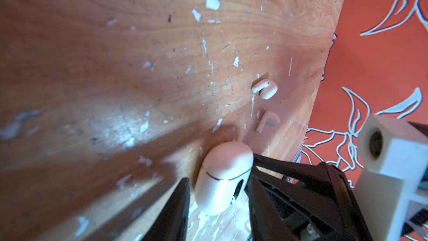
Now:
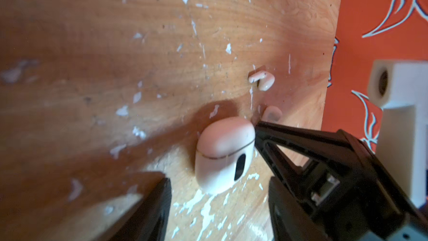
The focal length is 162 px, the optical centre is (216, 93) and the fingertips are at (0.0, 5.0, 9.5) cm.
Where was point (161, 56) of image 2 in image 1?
[169, 81]
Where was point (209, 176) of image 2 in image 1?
[210, 195]
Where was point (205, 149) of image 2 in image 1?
[209, 167]
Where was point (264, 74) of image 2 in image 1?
[268, 83]
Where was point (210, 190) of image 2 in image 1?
[208, 210]
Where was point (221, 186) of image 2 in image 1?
[218, 208]
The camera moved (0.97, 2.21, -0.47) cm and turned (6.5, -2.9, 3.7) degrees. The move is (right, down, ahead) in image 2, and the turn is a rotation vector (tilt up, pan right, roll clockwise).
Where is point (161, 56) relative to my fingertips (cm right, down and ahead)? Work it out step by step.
Match in image 1: (169, 81)
Lens distortion: small
Corrected for the turn = (169, 81) rotated by (-6.5, 2.9, -3.7) degrees = (178, 102)
Parallax in y = 102 - 56 = 46 px
Pixels from centre = 102 - 93 = 9 px
Depth = (focal length * move down - pixels from centre * move ahead) / parallax = (162 * 2.21 - 9 * (-0.47)) / 46 = (358.02 - (-4.23)) / 46 = 362.25 / 46 = 7.9 cm
Right of the camera = (x - centre x) * depth / focal length = (161 - 216) * 7.9 / 162 = -2.7 cm
Down from the camera = (y - centre y) * depth / focal length = (56 - 93) * 7.9 / 162 = -1.8 cm
From the fingertips = (right, down, depth) - fingertips = (-2.7, -1.8, 7.9) - (0.0, 5.0, 9.5) = (-2.7, -6.8, -1.6) cm
If I closed now, would that point be between the fingertips? no
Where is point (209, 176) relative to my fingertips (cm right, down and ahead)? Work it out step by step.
Match in image 1: (210, 195)
Lens distortion: small
Corrected for the turn = (210, 195) rotated by (-6.5, 2.9, -3.7) degrees = (226, 223)
Parallax in y = 223 - 176 = 47 px
Pixels from centre = 223 - 93 = 130 px
Depth = (focal length * move down - pixels from centre * move ahead) / parallax = (162 * 2.21 - 130 * (-0.47)) / 47 = (358.02 - (-61.1)) / 47 = 419.12 / 47 = 8.9 cm
Right of the camera: about -0.4 cm
Down from the camera: about 4.3 cm
From the fingertips = (right, down, depth) - fingertips = (-0.4, 4.3, 8.9) - (0.0, 5.0, 9.5) = (-0.4, -0.7, -0.6) cm
If I closed now, would that point be between the fingertips? yes
